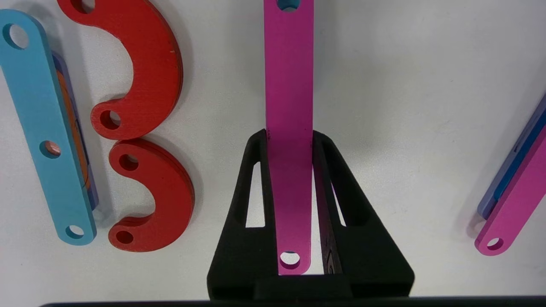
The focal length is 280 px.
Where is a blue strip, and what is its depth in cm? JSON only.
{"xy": [42, 128], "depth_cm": 12.7}
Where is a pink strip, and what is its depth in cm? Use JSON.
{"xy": [288, 128], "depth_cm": 11.4}
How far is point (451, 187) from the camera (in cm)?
16.0
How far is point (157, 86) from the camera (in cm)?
12.5
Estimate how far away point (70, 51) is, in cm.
12.5
